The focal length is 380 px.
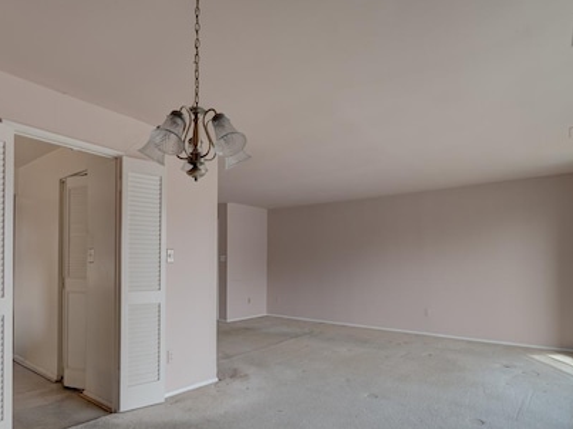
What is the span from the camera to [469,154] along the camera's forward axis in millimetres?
4797

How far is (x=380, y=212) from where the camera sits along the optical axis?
7391 millimetres

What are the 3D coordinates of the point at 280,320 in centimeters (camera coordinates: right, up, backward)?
(-16, -227, -784)

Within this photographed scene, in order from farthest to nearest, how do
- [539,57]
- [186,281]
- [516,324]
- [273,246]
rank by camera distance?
[273,246] → [516,324] → [186,281] → [539,57]

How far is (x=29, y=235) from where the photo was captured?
4.23 meters

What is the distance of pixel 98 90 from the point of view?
280 cm

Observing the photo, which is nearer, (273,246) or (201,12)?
(201,12)

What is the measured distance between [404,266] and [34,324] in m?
5.85

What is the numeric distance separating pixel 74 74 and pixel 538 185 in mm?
6165

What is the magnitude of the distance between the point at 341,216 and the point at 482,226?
7.93 feet

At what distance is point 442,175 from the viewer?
586cm

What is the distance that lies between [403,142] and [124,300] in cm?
319

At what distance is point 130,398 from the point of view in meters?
2.92

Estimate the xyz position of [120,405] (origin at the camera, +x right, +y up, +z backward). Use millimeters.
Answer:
(-1389, -1597, -2861)

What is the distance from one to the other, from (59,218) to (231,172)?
89.7 inches

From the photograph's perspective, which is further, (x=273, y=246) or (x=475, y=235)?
(x=273, y=246)

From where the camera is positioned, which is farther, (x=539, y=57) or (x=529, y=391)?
(x=529, y=391)

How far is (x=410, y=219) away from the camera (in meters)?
7.08

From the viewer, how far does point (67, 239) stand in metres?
3.76

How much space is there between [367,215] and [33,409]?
614cm

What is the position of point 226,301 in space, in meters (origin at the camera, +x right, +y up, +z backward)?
(-1.26, -1.83, -7.59)

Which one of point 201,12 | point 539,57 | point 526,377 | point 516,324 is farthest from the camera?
point 516,324

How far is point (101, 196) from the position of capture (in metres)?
3.31
